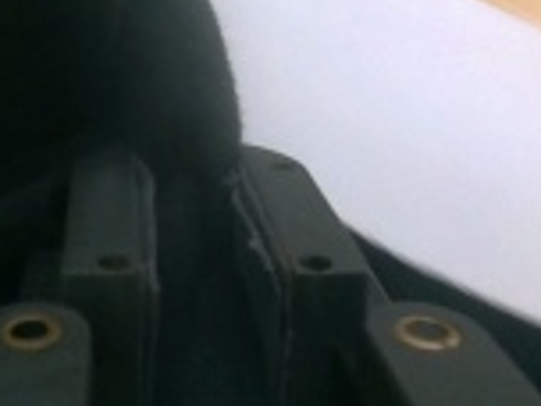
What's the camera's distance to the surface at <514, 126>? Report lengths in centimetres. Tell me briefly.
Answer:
The surface at <514, 126> lies at roughly 33.0 cm from the camera.
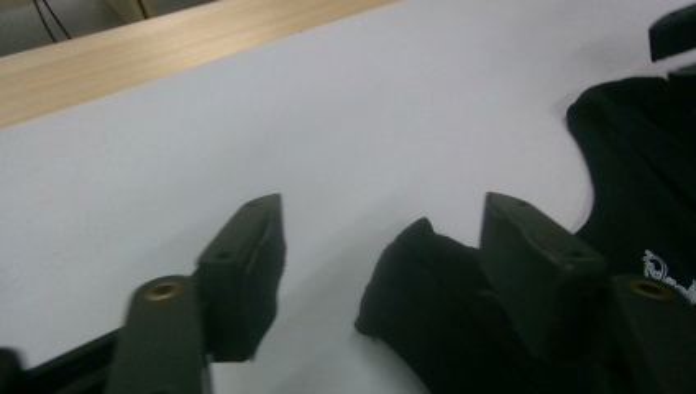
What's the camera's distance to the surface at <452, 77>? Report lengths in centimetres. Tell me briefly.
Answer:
The surface at <452, 77> lies at roughly 21.9 cm from the camera.
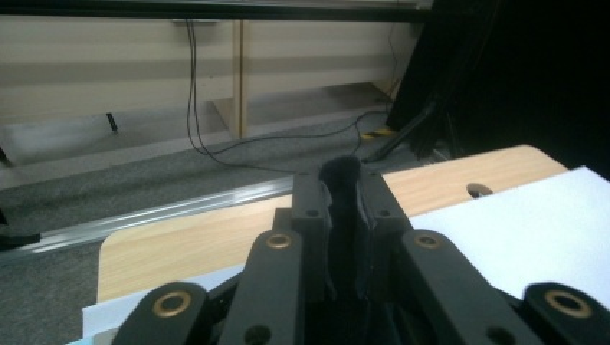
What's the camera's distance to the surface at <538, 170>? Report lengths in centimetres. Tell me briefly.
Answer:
The surface at <538, 170> lies at roughly 59.2 cm from the camera.
